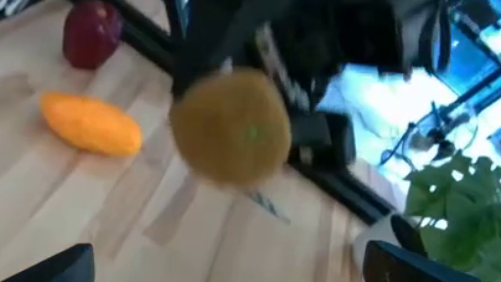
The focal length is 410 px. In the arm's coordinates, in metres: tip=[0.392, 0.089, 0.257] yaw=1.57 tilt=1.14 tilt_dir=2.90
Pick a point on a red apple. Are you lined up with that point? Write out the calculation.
Red apple: at (92, 35)
Spot straight below the gripper: below the picture
Offset right in the picture ≈ -0.059 m
Offset up in the picture ≈ 0.397 m
Picture right, in the arm's axes = (cos(yaw), sin(yaw)) = (cos(1.57), sin(1.57)) = (0.001, 1.000)
Picture up, in the arm's axes = (-sin(yaw), cos(yaw)) = (-1.000, 0.001)
Move = offset right × picture right + offset up × picture up = -0.059 × (0.001, 1.000) + 0.397 × (-1.000, 0.001) = (-0.397, -0.059) m
New position = tip + move = (0.392, 0.089) + (-0.397, -0.059) = (-0.005, 0.030) m
Distance to move = √((-0.397)² + (-0.059)²) = 0.401 m
Lined up (within 0.02 m)? 0.401 ≥ 0.02, so no
